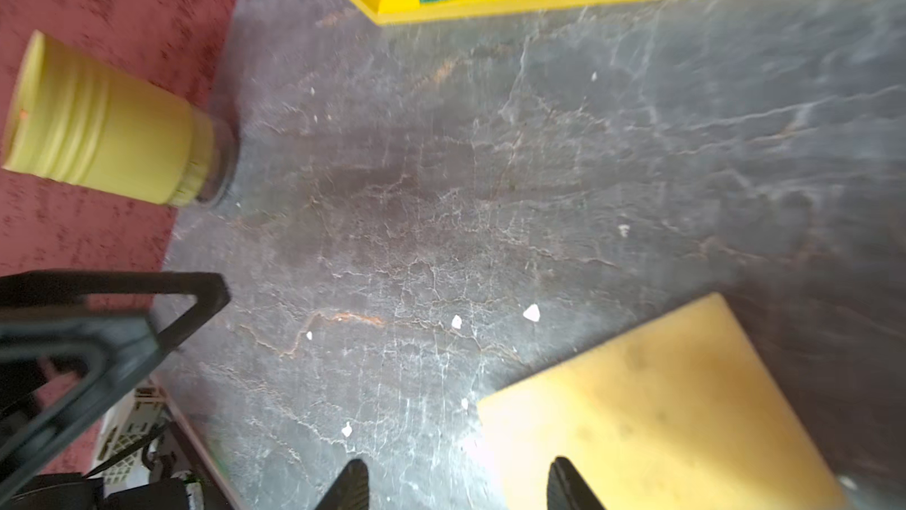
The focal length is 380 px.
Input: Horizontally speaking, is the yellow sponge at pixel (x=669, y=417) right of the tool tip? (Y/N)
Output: Y
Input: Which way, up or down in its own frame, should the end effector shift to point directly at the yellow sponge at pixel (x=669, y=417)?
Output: down
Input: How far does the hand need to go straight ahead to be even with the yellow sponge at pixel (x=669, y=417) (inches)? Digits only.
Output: 1.8
